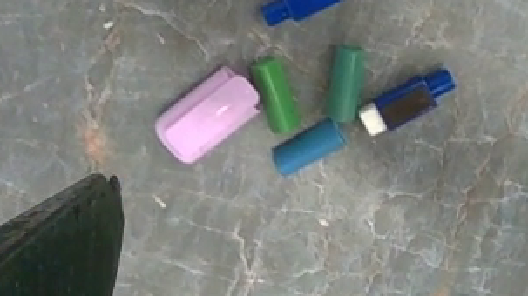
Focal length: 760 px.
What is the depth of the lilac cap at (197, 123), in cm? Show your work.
Real size ≈ 4.2 cm
Endpoints: (167, 147), (250, 82)
Size in the image = √((250 − 167)² + (147 − 82)²) = 105 px
Depth = focal length × real size ÷ size in the image = 760 × 4.2 ÷ 105 = 30.4 cm
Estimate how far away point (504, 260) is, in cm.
34.3
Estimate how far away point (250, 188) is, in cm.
32.7
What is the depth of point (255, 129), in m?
0.321
